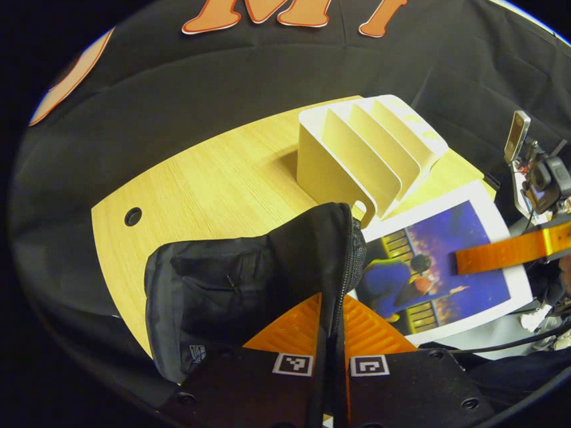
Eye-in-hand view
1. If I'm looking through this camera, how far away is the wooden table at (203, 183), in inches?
About 20.4 in from the camera.
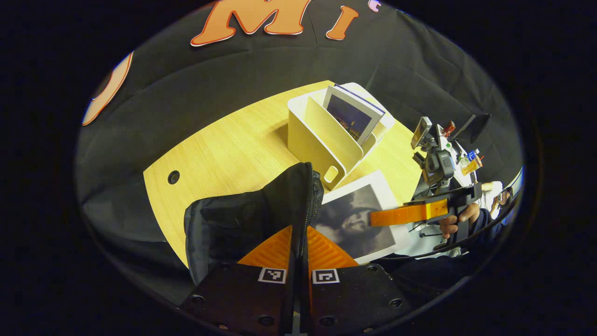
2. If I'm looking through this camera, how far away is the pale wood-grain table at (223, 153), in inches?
About 18.6 in from the camera.
